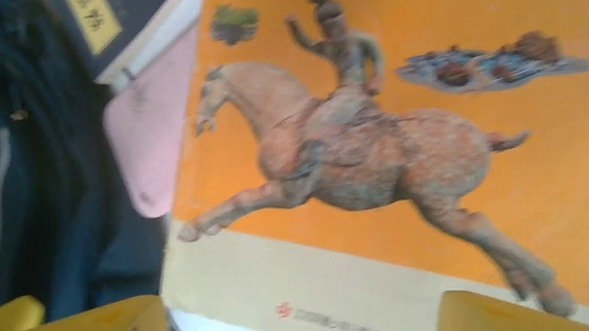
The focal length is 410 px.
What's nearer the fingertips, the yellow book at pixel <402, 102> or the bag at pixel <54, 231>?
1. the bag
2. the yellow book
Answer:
2.
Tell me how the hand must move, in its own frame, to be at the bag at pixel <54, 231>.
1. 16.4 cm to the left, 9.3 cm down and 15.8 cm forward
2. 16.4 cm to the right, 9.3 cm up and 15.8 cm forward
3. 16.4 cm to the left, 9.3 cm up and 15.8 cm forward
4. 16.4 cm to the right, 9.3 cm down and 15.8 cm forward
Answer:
1.
